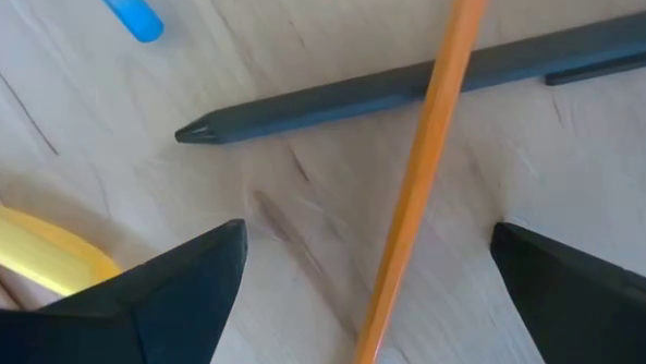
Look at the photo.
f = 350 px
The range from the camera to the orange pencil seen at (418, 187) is 0.089 metres.
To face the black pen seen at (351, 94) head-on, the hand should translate 0.007 metres left and 0.044 metres up.
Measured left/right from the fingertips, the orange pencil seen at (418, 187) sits 0.010 metres right.
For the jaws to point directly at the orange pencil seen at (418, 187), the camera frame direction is up.
